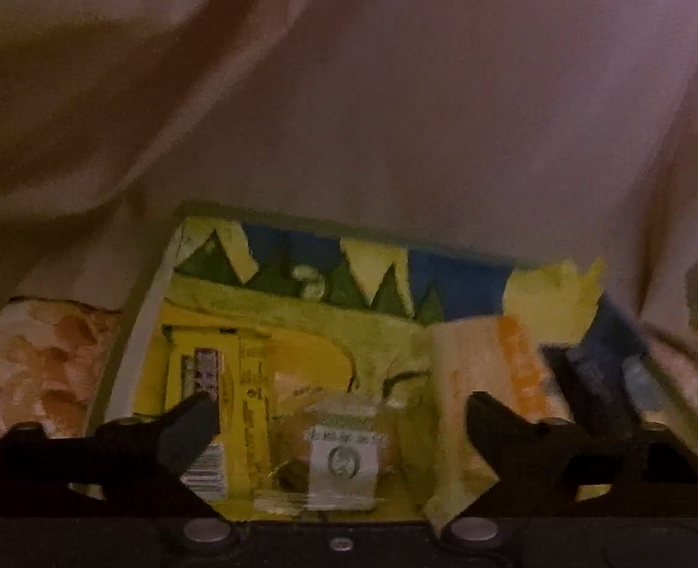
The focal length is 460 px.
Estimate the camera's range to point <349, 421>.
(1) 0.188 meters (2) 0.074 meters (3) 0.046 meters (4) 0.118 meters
1

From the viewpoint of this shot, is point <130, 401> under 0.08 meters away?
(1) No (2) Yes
1

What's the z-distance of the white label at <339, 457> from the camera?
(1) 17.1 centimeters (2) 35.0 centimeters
1

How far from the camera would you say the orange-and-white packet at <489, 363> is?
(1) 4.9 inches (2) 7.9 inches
2

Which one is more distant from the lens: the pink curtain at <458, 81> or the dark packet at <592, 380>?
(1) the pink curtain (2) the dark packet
1

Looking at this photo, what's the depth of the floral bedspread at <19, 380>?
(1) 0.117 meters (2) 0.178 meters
2

